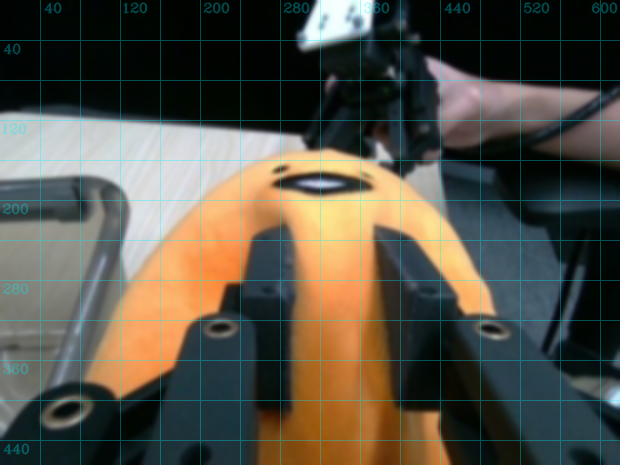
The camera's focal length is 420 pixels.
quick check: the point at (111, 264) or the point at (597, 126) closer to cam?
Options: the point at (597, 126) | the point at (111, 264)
the point at (111, 264)
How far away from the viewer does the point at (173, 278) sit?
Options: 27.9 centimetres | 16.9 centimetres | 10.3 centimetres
10.3 centimetres
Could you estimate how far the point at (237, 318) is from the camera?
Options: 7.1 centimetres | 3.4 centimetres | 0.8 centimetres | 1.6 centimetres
7.1 centimetres
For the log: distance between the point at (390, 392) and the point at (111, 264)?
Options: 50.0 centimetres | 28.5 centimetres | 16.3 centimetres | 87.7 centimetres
16.3 centimetres
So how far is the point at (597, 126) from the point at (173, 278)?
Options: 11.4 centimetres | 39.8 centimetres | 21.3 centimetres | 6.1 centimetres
39.8 centimetres
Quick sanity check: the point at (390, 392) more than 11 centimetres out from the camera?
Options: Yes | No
No
